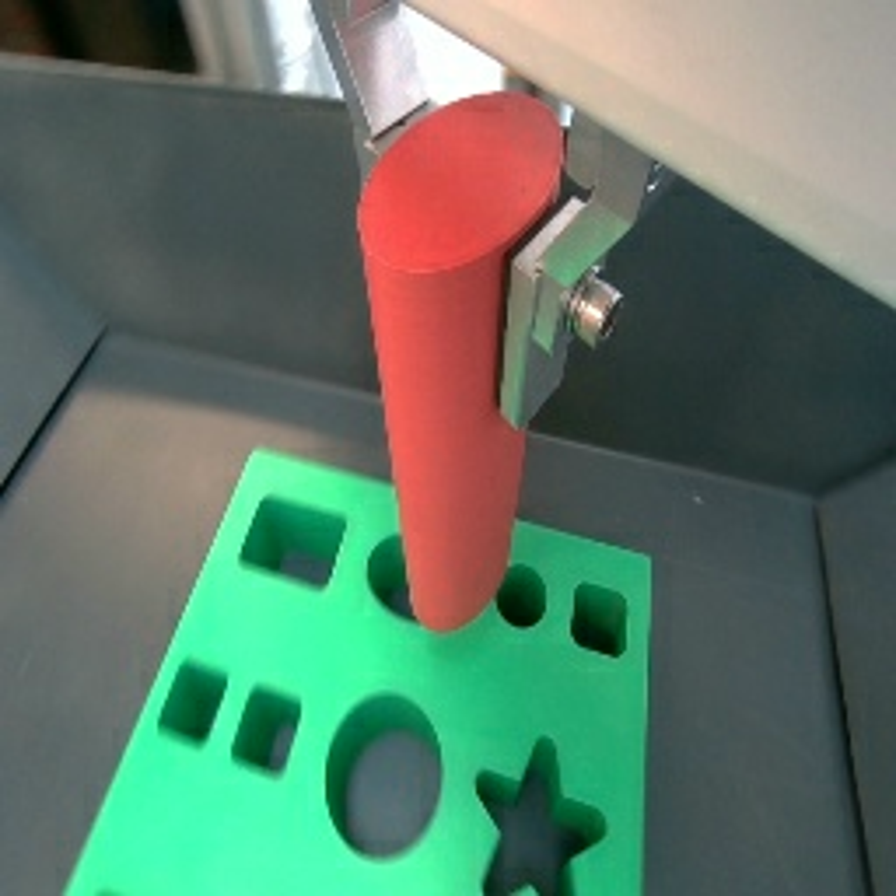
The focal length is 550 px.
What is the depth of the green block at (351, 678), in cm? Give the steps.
Actual size ≈ 23.6 cm
Edges: (158, 673), (645, 688)
Apparent size = sqrt((645 - 158)^2 + (688 - 673)^2) = 487 px
Depth = focal length * actual size / apparent size = 550 * 23.6 / 487 = 26.7 cm
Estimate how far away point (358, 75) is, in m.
0.119
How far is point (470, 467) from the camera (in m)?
0.152
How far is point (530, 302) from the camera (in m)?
0.108
